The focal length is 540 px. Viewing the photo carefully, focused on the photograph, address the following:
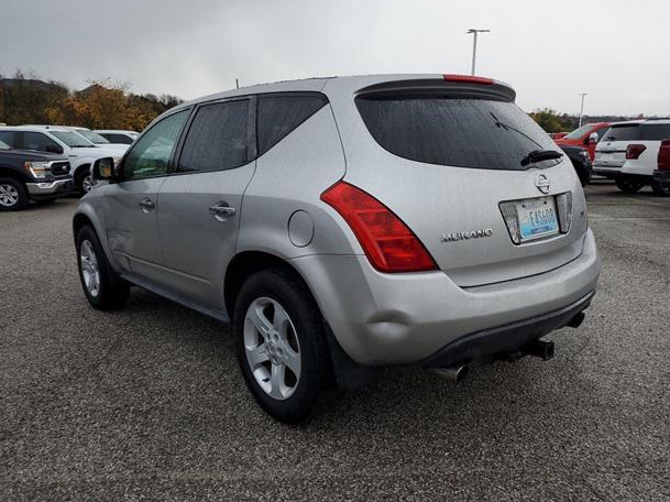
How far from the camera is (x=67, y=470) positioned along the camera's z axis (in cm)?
240

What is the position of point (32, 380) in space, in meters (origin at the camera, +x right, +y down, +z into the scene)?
(-1.85, 0.79, 3.31)

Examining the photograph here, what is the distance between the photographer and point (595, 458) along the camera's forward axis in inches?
96.7

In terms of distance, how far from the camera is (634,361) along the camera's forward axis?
349cm

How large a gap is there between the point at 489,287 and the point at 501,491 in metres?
0.84

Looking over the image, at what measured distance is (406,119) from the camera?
2.45 metres

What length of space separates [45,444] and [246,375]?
1.01m

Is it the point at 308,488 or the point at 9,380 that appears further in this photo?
the point at 9,380

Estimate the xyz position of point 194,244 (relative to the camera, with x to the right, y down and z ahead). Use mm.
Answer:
(-833, -36, 3207)

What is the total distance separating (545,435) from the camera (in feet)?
8.68

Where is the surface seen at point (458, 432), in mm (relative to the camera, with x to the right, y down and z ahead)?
(612, 899, 2686)

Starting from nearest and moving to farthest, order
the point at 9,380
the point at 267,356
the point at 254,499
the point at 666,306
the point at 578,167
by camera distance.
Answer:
the point at 254,499, the point at 267,356, the point at 9,380, the point at 666,306, the point at 578,167

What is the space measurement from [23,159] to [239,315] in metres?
11.2

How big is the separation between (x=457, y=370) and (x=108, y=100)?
50823mm

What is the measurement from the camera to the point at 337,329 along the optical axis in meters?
2.30

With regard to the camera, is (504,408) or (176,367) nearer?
(504,408)

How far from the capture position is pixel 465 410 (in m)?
2.89

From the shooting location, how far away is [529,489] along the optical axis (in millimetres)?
2244

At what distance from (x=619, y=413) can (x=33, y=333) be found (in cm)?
403

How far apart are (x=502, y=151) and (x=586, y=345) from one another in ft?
6.28

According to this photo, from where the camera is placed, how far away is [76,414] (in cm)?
288

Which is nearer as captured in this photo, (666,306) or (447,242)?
(447,242)

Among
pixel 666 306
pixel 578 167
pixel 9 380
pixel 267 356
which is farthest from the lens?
pixel 578 167
